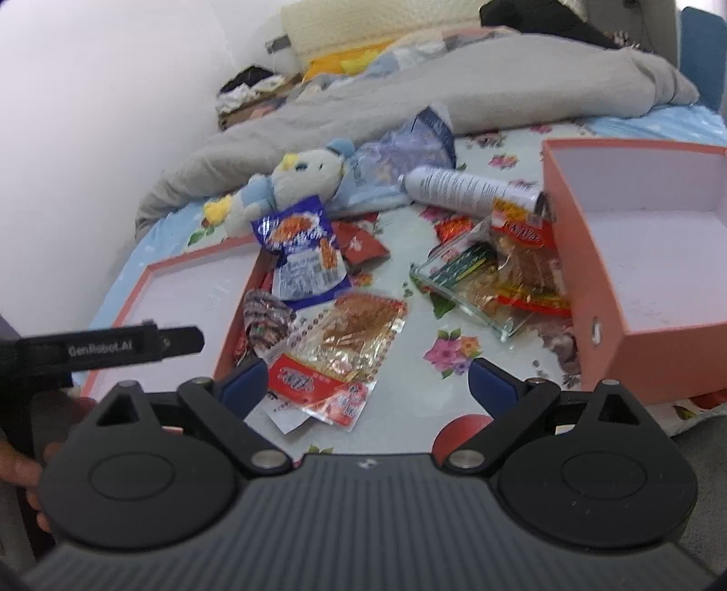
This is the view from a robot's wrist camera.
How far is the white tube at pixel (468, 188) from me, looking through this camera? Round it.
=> 44 cm.
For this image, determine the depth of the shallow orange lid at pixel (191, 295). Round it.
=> 53 cm.
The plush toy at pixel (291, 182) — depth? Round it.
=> 51 cm.
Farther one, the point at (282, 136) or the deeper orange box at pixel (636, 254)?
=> The point at (282, 136).
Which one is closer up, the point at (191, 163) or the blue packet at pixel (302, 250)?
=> The blue packet at pixel (302, 250).
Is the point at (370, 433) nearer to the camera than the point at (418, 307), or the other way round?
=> The point at (370, 433).
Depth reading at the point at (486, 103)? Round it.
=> 61 cm.
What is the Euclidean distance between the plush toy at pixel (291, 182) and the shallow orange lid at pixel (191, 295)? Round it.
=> 26 cm.
